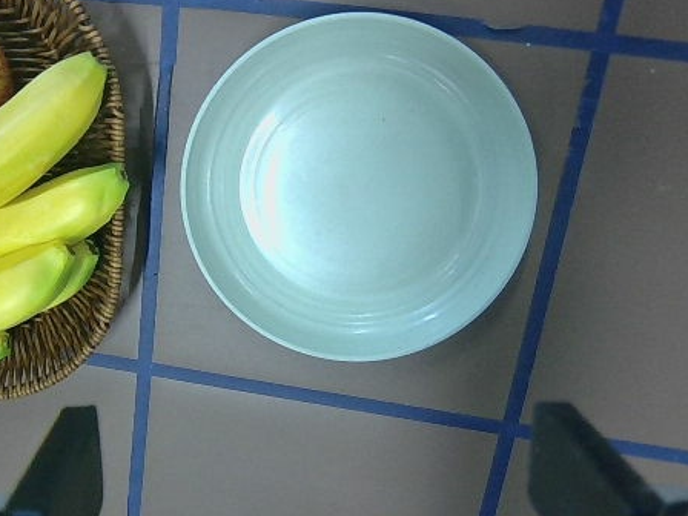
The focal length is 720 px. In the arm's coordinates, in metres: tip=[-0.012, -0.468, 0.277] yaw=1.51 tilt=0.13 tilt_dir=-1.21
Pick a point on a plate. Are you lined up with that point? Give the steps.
Plate: at (358, 186)
Going straight down, the gripper lands at: (347, 192)
Error right in the image ≈ 0.007 m
Error up in the image ≈ 0.003 m
Image right, in the arm's axes = (cos(yaw), sin(yaw)) = (cos(1.51), sin(1.51)) = (0.061, 0.998)
Image up, in the arm's axes = (-sin(yaw), cos(yaw)) = (-0.998, 0.061)
Move = error right × image right + error up × image up = 0.007 × (0.061, 0.998) + 0.003 × (-0.998, 0.061) = (-0.003, 0.007) m
Target = tip + move = (-0.012, -0.468) + (-0.003, 0.007) = (-0.015, -0.461) m
Length of the move = √((-0.003)² + 0.007²) = 0.008 m
Lined up (within 0.02 m)? 0.008 < 0.02, so yes
